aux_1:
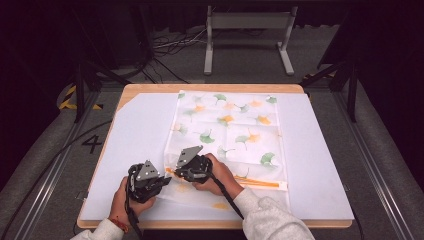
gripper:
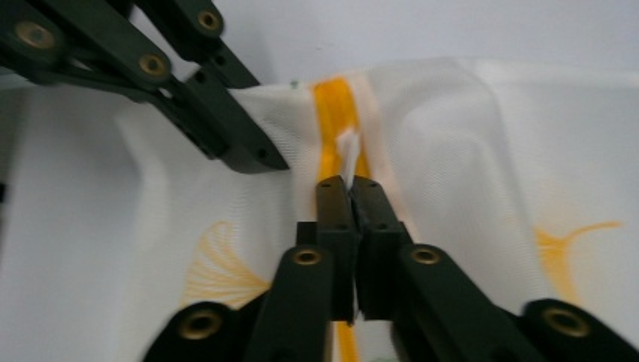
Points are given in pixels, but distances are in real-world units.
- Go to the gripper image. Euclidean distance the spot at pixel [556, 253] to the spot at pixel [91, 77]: 175 mm
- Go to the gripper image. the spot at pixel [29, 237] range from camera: 127 mm
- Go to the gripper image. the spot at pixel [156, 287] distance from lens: 121 mm
